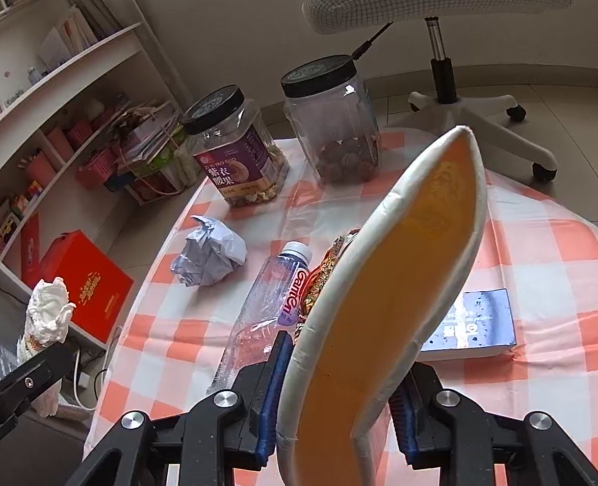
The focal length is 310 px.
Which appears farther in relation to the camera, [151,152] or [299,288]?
[151,152]

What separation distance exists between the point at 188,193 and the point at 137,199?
1.209 ft

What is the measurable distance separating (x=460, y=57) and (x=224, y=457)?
1301 mm

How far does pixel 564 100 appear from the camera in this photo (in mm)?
736

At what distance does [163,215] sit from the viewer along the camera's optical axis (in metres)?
1.221

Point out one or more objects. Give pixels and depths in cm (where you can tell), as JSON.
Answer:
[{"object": "crumpled bluish paper ball", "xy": [211, 256], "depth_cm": 37.1}, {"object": "squashed instant-noodle cup", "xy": [389, 297], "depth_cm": 7.1}, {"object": "blue booklet", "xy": [476, 322], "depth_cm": 20.9}, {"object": "office chair", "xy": [440, 6], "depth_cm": 30.2}, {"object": "shiny snack wrapper", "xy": [329, 271]}, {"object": "crushed plastic bottle", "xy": [262, 307], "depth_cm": 27.6}]

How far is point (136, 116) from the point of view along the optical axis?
1.073m

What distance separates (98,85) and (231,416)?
1599 mm

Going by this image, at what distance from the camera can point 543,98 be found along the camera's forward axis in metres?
0.786

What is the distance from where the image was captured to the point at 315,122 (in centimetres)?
35.7

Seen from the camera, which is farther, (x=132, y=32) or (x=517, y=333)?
(x=132, y=32)

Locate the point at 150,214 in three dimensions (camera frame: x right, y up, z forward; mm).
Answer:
(-664, 131, 1290)

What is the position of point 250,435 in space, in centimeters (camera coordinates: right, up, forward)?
(-1.4, -4.8, 6.9)

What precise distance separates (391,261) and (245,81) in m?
1.349

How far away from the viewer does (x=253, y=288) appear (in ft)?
0.998

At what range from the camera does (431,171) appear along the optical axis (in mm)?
67

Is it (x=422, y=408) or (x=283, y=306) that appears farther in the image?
(x=283, y=306)

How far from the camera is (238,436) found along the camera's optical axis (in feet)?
0.224
